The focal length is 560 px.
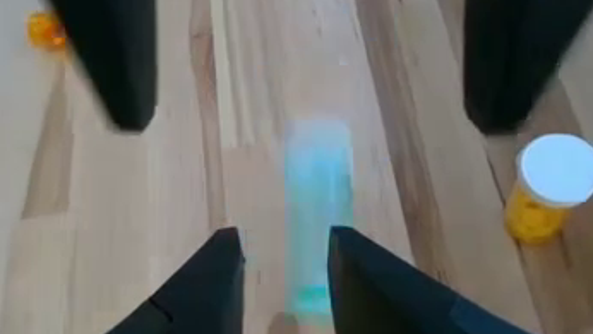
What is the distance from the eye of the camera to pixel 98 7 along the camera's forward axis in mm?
69

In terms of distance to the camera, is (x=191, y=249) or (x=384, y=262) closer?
(x=384, y=262)

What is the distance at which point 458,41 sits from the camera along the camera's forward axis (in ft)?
0.988

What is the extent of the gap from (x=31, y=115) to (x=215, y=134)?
128 millimetres

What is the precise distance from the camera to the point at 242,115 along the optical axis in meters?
0.309

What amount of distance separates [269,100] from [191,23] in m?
0.082

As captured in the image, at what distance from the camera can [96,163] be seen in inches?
12.38

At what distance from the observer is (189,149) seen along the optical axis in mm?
306

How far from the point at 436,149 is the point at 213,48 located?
14.4 centimetres

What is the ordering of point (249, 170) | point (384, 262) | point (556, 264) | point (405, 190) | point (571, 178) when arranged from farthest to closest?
point (249, 170), point (405, 190), point (556, 264), point (571, 178), point (384, 262)

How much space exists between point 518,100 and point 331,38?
259 mm

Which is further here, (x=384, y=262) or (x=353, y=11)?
(x=353, y=11)

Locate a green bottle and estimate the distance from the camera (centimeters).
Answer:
(319, 196), 28.1 centimeters

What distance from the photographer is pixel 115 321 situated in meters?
0.274

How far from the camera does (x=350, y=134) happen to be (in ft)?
0.956

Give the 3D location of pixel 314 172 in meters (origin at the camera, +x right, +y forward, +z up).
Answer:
(0.008, 0.287, -0.002)

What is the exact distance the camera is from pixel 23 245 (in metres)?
0.302

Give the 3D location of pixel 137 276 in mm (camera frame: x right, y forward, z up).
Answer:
(-82, 282, -57)
